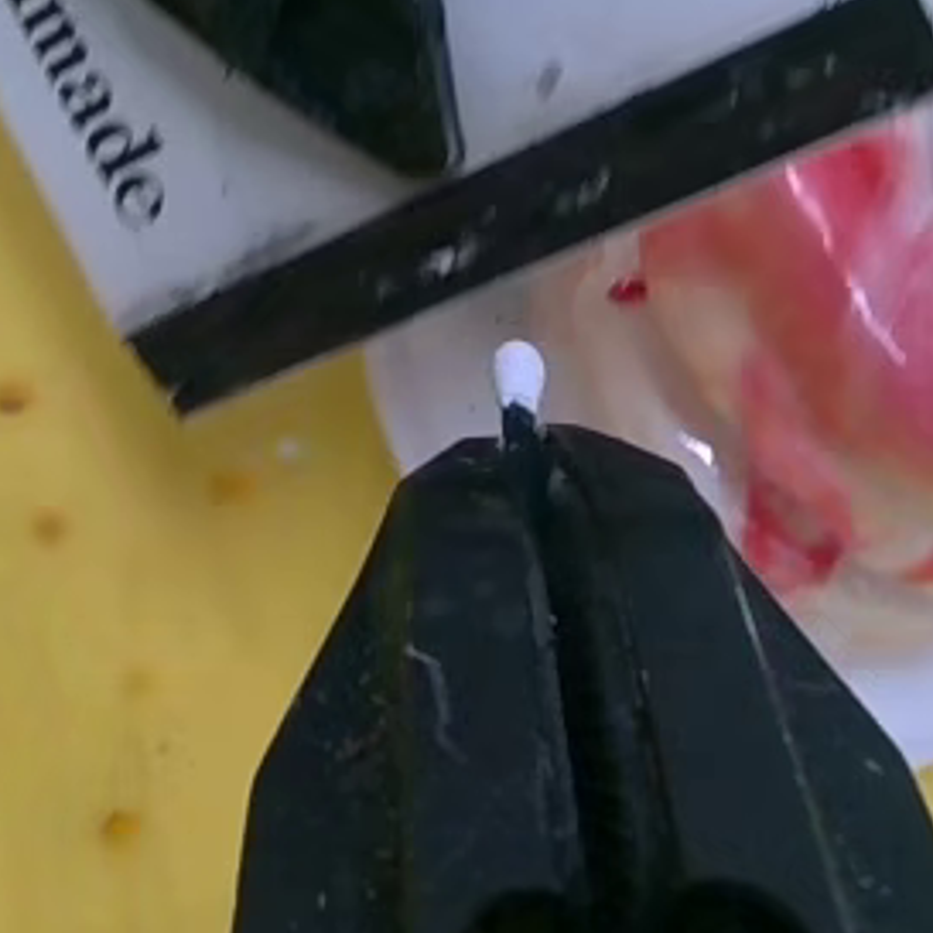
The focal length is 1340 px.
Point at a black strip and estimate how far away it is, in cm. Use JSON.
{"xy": [780, 93], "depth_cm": 10.4}
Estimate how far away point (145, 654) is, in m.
0.162
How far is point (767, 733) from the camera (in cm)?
6.4
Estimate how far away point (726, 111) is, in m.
0.106
